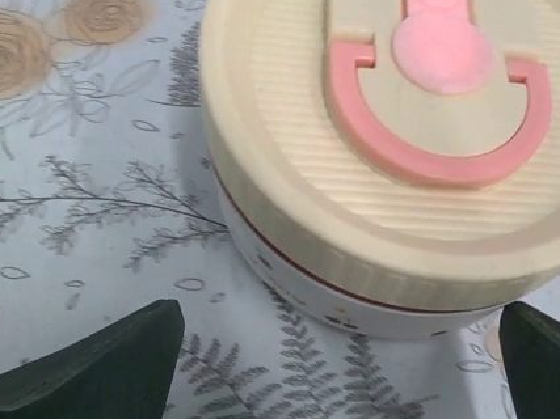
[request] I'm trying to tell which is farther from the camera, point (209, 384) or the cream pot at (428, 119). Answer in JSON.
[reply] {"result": "point (209, 384)"}
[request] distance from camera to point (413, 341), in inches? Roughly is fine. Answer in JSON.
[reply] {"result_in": 7}
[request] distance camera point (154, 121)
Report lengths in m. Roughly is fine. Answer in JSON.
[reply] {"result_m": 0.20}
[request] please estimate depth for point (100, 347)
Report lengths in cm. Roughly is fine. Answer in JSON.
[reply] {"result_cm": 11}
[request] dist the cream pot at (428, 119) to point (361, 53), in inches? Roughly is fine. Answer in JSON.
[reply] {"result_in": 1}
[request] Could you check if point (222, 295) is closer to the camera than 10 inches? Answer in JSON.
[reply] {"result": true}
